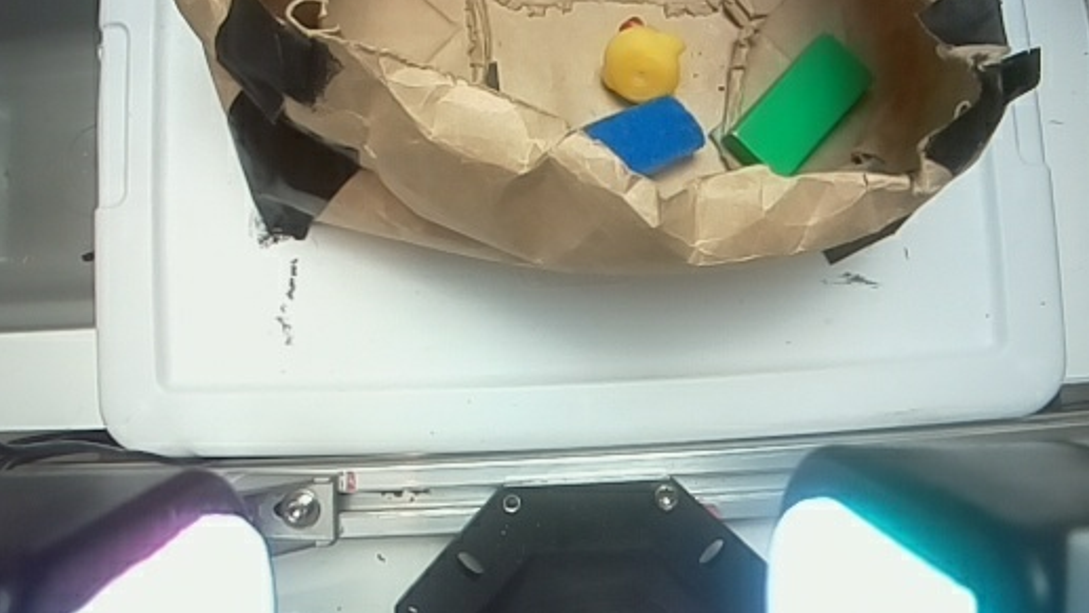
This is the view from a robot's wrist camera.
Q: Quick one: is the yellow toy duck under 1 cm wide? Reply YES or NO.
A: NO.
Q: How far is the blue block near (649, 135) from the yellow toy duck near (641, 68)? [cm]
A: 2.9 cm.
